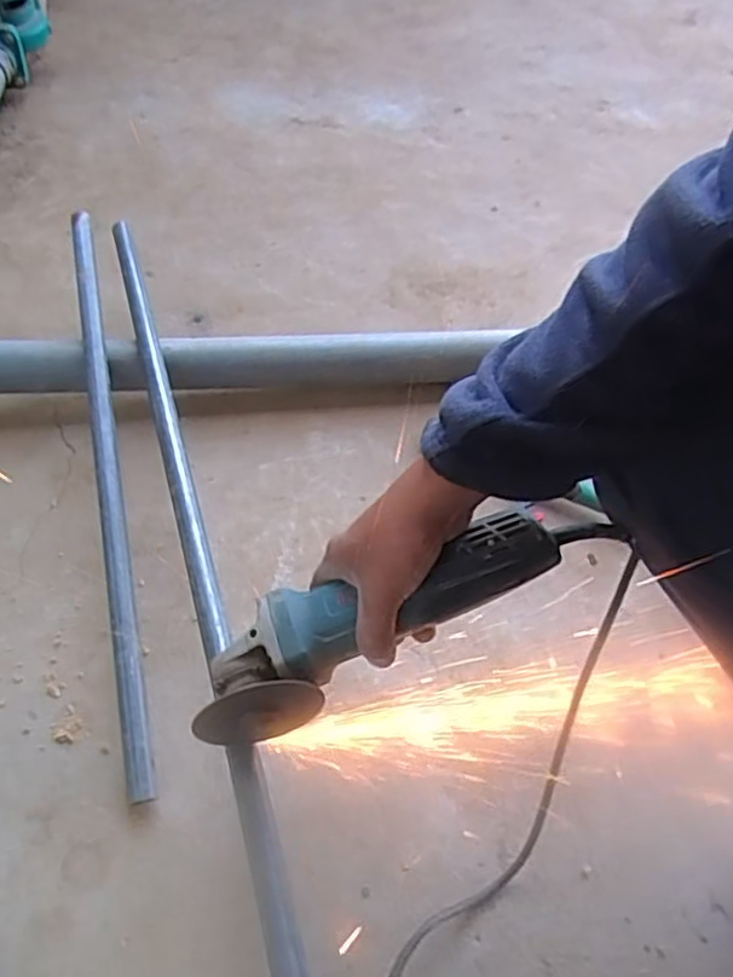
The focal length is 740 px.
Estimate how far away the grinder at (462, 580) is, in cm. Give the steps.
Opposite edges: (193, 731), (582, 505)
Actual size ≈ 32.8 cm
Size in pixels = √((582 − 193)² + (731 − 505)²) = 450 px
Distance = focal length × actual size ÷ size in pixels = 740 × 32.8 ÷ 450 = 53.9 cm
